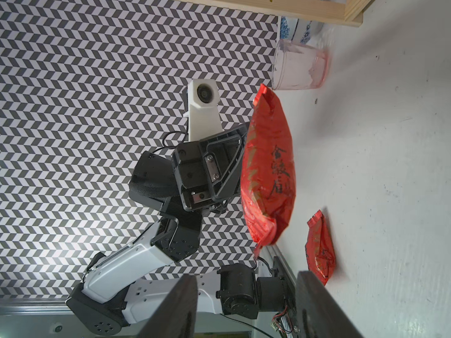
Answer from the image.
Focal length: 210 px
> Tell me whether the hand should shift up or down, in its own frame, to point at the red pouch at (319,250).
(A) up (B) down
B
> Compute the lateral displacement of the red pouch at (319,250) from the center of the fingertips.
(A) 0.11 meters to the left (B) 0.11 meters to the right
B
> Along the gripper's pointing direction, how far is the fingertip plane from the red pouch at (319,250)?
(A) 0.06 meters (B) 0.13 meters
B
